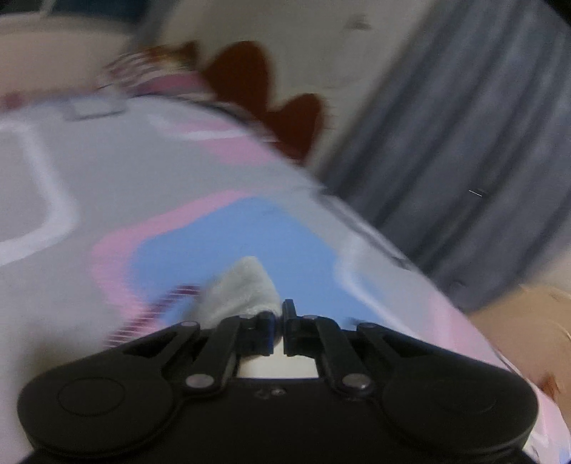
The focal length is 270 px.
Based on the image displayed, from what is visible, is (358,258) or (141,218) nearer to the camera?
(141,218)

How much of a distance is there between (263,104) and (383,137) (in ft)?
2.235

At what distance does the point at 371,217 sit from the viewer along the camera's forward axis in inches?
50.92

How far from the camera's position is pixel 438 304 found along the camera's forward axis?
1.541 feet

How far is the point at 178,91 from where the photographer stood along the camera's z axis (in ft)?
3.598

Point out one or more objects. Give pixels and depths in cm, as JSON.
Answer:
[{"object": "pillow", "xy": [153, 77], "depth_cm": 100.5}, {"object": "bedspread", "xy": [107, 186], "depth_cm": 23.8}]

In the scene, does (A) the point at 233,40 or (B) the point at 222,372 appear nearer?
(B) the point at 222,372

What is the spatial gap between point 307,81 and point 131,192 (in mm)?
1326

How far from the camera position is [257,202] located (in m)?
0.387

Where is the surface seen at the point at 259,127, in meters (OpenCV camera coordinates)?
(-0.112, -0.582, 1.294)

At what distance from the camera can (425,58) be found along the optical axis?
950mm

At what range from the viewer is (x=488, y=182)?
3.297 ft

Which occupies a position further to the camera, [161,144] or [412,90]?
[412,90]

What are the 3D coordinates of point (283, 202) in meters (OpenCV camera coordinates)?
(0.003, -0.061, 0.428)

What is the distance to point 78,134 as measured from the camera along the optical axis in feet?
0.842

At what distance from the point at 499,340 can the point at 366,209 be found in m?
1.198

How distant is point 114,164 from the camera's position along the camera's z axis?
0.265m

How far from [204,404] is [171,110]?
1.741 feet
